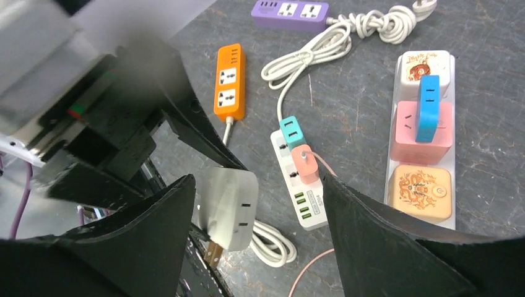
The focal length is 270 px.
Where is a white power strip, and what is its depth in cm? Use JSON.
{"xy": [305, 193], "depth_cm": 38.1}
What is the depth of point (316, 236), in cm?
38.3
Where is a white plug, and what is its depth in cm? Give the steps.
Location: (230, 185)
Endpoints: (222, 247), (233, 169)
Span in pixels = sqrt((233 - 222)^2 + (247 - 169)^2) = 79 px
Physical span: about 5.4 cm
Depth = focal length * physical span / span in pixels = 270 * 5.4 / 79 = 18.5 cm
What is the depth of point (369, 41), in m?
0.49
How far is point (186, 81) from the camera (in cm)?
16.6
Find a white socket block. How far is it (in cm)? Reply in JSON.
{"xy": [421, 63], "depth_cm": 34.7}
